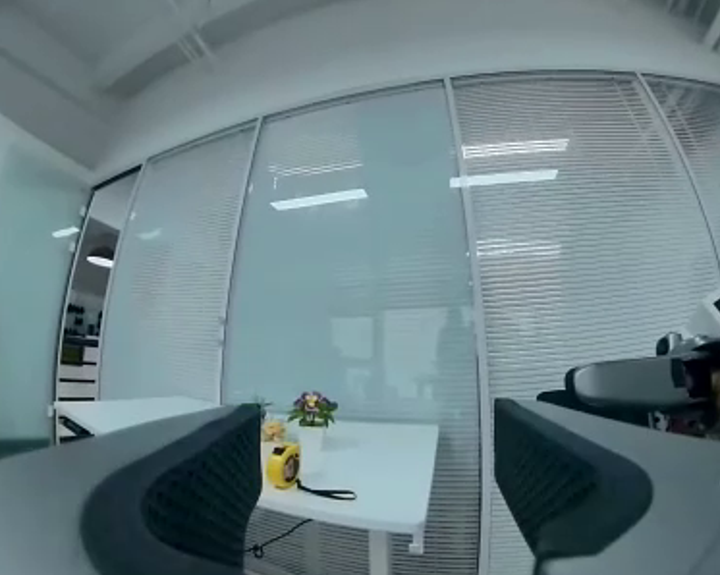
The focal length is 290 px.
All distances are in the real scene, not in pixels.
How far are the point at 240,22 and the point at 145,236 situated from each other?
73.29 inches

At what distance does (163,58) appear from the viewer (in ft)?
6.42

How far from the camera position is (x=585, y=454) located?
4.7cm

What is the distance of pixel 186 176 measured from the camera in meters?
1.66

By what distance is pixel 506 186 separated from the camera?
41.08 inches

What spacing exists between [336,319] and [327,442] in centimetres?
48.1

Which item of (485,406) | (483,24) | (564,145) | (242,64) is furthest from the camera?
(242,64)

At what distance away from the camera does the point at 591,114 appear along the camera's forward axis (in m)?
0.98

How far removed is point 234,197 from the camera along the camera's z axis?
1452mm

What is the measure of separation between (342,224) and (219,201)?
2.547 feet

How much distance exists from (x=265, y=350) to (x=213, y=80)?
2091mm

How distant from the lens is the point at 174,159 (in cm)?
175.9

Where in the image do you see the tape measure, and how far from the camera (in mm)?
[278,464], 486 mm

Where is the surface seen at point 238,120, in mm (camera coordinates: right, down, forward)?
(-765, -1006, 1568)

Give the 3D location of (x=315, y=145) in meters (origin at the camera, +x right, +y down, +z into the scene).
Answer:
(-0.235, -0.715, 1.372)

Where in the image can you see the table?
(377, 460)

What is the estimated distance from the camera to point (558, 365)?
2.802ft

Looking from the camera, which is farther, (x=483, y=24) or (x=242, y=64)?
(x=242, y=64)
